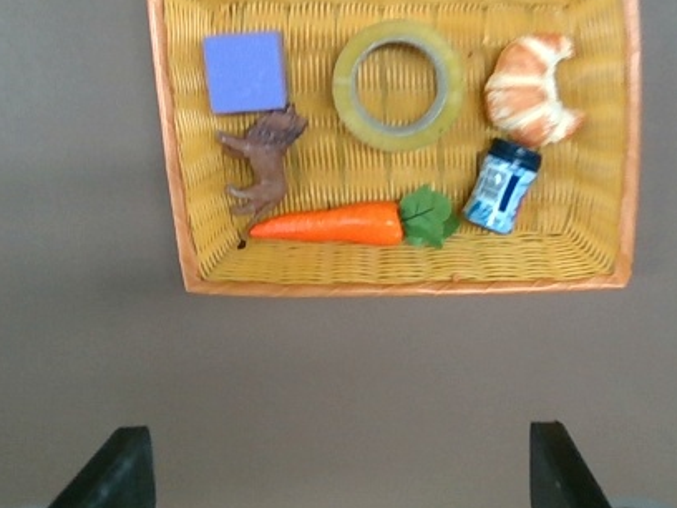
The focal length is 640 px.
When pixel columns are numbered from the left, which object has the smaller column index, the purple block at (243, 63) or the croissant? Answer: the purple block
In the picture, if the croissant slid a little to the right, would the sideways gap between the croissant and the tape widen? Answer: yes
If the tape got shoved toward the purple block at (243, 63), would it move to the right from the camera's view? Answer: no
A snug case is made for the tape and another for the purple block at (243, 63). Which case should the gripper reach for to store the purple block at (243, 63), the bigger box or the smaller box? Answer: the smaller box
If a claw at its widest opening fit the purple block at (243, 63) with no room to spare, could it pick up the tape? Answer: no
